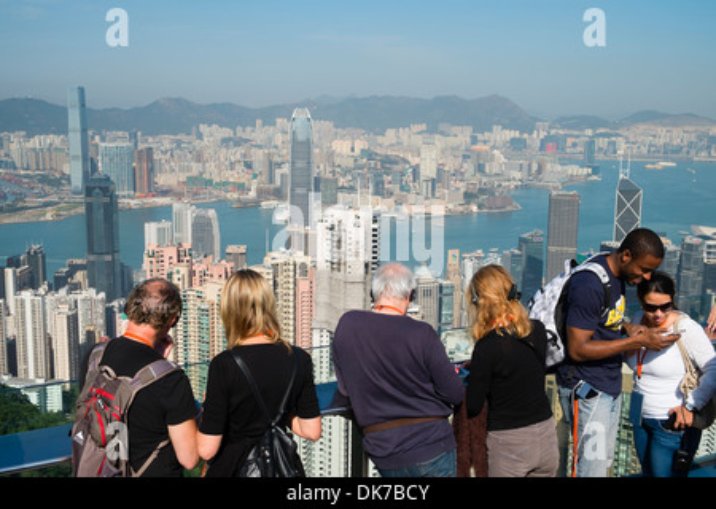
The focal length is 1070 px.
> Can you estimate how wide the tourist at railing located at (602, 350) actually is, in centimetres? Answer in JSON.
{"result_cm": 44.0}
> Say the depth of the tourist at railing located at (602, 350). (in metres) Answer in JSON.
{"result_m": 4.620}
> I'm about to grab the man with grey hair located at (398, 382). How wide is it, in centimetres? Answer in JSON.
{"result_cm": 45.5}
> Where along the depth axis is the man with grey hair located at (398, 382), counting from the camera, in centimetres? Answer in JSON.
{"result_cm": 426.7}
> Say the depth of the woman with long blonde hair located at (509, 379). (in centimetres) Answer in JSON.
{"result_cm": 441.9}
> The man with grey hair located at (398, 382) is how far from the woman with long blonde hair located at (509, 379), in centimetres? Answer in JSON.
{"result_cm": 49.0}
